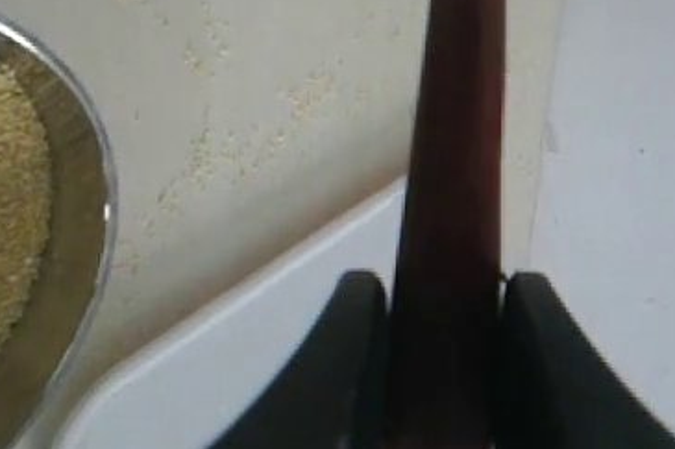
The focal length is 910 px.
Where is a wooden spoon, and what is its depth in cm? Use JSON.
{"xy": [448, 278], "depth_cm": 10.9}
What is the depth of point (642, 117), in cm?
54.0
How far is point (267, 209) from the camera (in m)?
0.382
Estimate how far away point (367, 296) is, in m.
0.107
